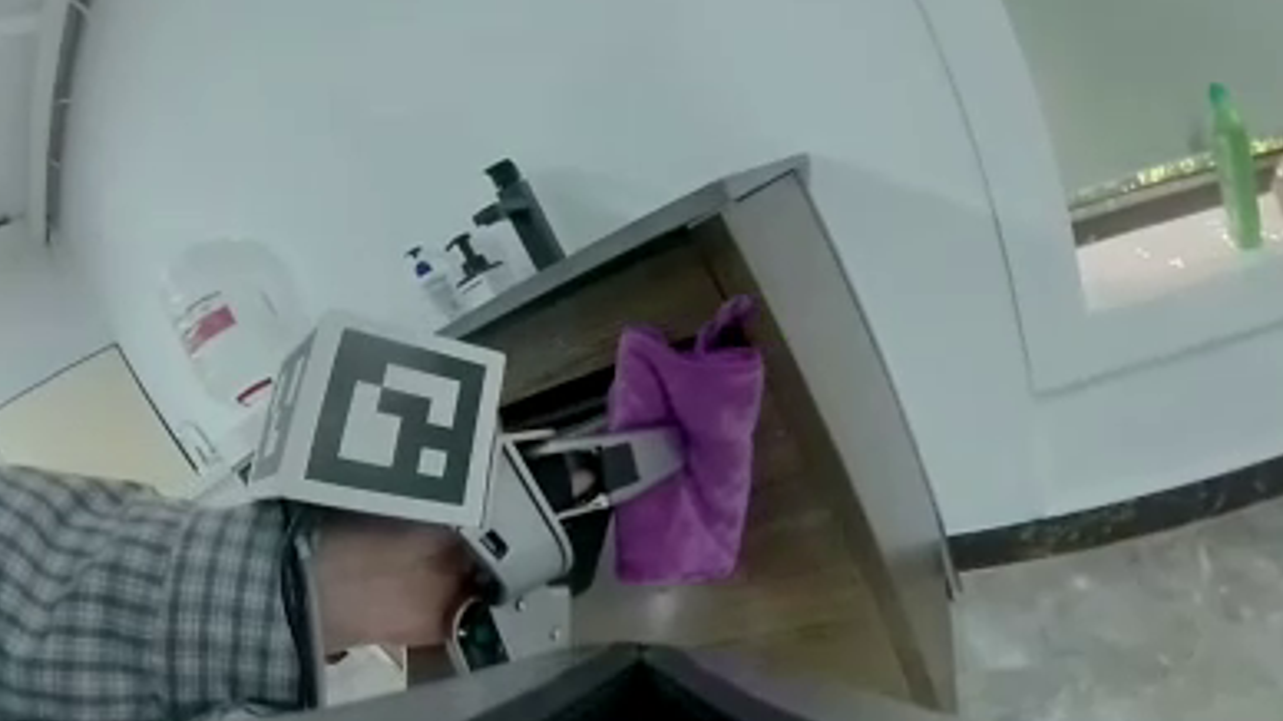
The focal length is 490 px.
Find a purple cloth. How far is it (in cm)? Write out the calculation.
Pixel: (682, 534)
Edges: (686, 352), (686, 580)
Apparent span = 580 - 352 = 228 px
Real span: about 12.1 cm
Depth = focal length * real span / apparent span = 490 * 12.1 / 228 = 26.0 cm
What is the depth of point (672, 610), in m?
0.362
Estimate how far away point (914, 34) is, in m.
0.481
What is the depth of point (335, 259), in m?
1.021
